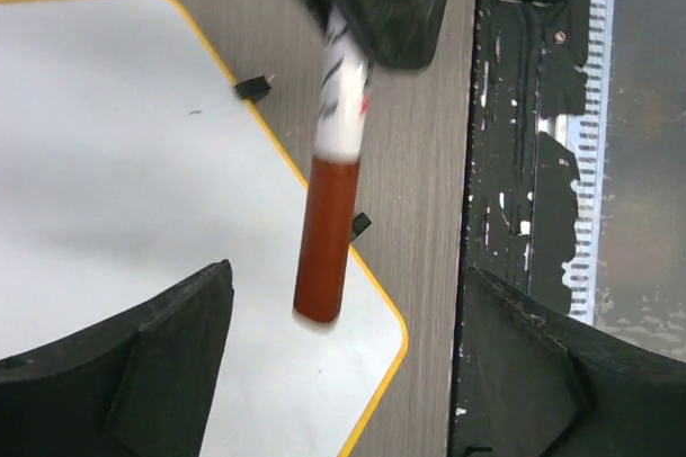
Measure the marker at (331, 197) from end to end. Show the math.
True size ≈ 6.4 cm
Endpoints: (316, 322), (351, 36)
Size in the image = √((351 - 316)² + (322 - 36)²) = 288 px
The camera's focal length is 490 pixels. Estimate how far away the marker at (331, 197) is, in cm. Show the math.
Distance from the camera = focal length · true size / size in the image = 490 · 6.4 / 288 = 10.9 cm
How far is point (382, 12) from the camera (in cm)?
8.8
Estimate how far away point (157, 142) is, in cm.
31.2
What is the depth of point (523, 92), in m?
0.442
